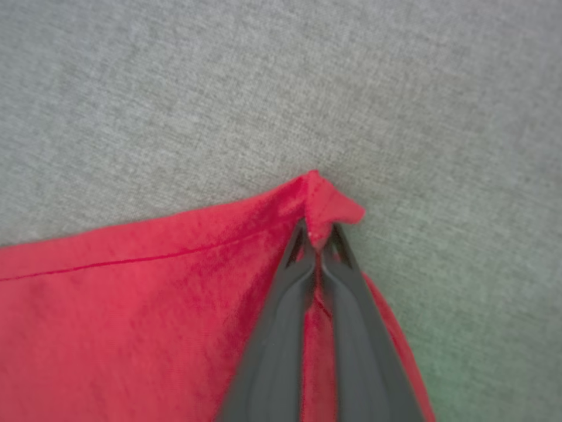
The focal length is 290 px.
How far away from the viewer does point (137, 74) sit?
109 millimetres

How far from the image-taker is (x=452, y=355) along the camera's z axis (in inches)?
3.61

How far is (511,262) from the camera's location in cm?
8.8

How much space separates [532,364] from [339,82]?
0.117m

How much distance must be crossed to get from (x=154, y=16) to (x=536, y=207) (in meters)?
0.149

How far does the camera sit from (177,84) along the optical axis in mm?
107

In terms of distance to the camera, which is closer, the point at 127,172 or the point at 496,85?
the point at 496,85

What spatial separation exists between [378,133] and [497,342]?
0.268 ft

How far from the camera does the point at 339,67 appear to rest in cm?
9.7

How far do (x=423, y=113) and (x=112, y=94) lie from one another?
11.1 centimetres

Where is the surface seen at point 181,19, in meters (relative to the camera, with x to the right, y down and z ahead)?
(-0.035, -0.068, 0.106)

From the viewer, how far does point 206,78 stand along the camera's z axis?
10.5 centimetres

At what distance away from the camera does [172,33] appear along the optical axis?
0.349 feet

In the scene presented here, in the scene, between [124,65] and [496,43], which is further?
[124,65]

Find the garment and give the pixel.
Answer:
(326, 201)

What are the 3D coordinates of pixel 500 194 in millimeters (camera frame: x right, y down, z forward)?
(73, -5, 88)

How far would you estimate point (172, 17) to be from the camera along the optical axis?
106 mm
